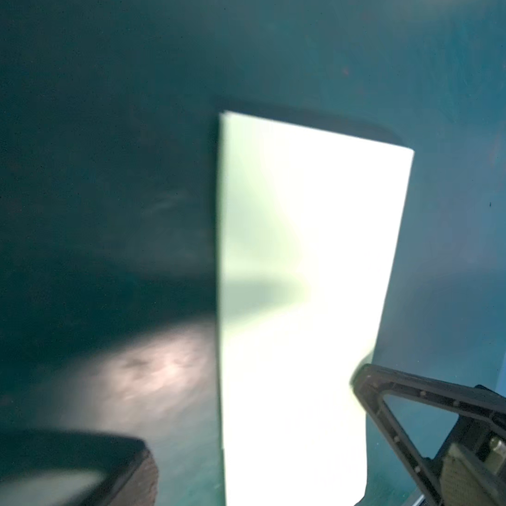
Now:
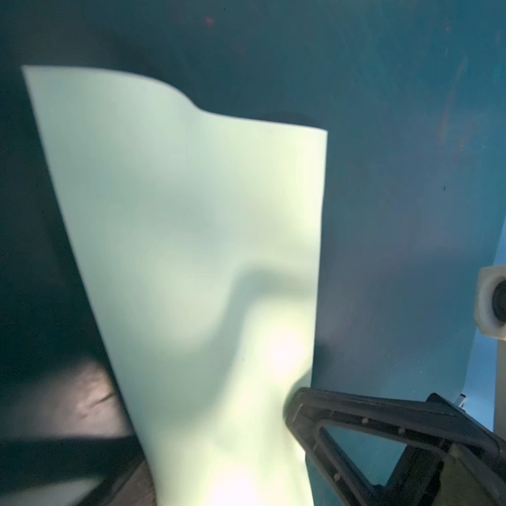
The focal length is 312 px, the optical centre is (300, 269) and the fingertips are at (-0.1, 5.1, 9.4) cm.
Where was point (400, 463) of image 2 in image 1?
[454, 431]
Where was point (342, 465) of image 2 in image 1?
[401, 431]
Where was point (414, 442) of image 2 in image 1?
[467, 412]
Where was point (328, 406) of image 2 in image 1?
[391, 379]
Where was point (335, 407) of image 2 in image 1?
[397, 380]
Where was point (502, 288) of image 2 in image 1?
out of view
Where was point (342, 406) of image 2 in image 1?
[403, 380]
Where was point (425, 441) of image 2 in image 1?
[476, 413]
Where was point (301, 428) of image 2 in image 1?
[366, 395]
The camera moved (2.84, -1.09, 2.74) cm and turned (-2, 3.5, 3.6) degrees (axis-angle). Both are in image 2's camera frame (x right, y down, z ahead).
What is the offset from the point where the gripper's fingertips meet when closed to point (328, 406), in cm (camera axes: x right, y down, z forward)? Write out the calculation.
In image 1: (391, 379)
Lens distortion: small
With the camera's turn undone = (391, 379) rotated by (2, -3.5, -3.6) degrees = (376, 360)
Disparity in x = 376 − 328 = 48 px
Pixels from centre = 376 − 300 = 76 px
Depth = (focal length × move right − pixels from centre × move ahead) ÷ disparity = (312 × 2.84 − 76 × 2.74) ÷ 48 = (886.08 − 208.24) ÷ 48 = 677.84 ÷ 48 = 14.1 cm
Right of the camera ≈ 1.3 cm
Down from the camera ≈ 5.8 cm
Offset = (right, down, depth) − fingertips = (1.3, 5.8, 14.1) − (-0.1, 5.1, 9.4) = (1.4, 0.7, 4.7) cm
Between the fingers? no
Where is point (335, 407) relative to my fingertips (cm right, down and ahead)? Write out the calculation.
In image 1: (397, 380)
Lens distortion: small
With the camera's turn undone = (397, 380) rotated by (2, -3.5, -3.6) degrees = (382, 361)
Disparity in x = 382 − 335 = 47 px
Pixels from centre = 382 − 300 = 82 px
Depth = (focal length × move right − pixels from centre × move ahead) ÷ disparity = (312 × 2.84 − 82 × 2.74) ÷ 47 = (886.08 − 224.68) ÷ 47 = 661.4 ÷ 47 = 14.1 cm
Right of the camera ≈ 1.6 cm
Down from the camera ≈ 5.8 cm
Offset = (right, down, depth) − fingertips = (1.6, 5.8, 14.1) − (-0.1, 5.1, 9.4) = (1.7, 0.7, 4.7) cm
Between the fingers? no
